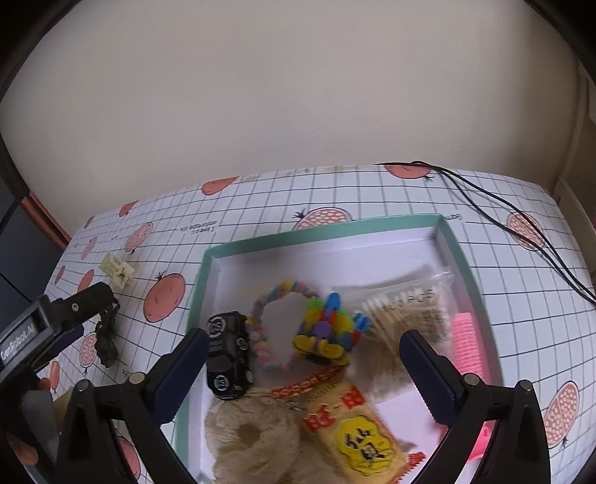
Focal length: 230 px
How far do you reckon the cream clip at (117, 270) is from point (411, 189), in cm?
39.2 centimeters
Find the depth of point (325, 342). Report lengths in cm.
12.8 centimeters
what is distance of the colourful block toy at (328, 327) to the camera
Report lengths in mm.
132 millimeters
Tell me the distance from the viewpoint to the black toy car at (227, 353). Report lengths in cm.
14.5 centimeters
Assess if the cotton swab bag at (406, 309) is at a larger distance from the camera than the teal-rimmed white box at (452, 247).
no
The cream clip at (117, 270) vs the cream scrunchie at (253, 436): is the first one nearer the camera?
no
